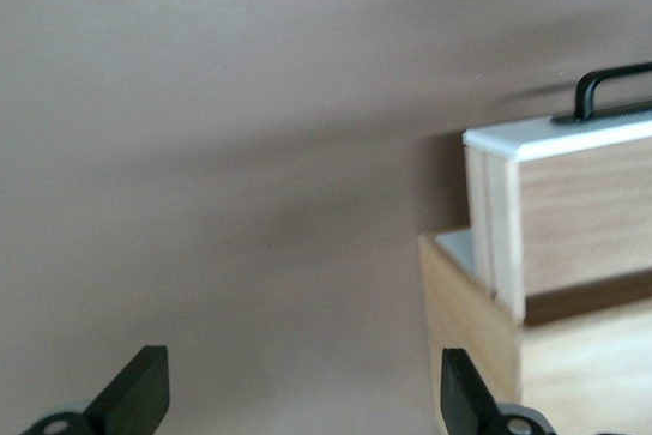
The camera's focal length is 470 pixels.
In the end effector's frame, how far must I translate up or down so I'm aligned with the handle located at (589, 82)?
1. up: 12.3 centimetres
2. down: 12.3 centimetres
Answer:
1
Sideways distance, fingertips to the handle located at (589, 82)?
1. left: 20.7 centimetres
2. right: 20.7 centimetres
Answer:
2
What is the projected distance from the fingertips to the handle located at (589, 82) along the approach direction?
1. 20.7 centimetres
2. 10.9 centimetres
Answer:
1
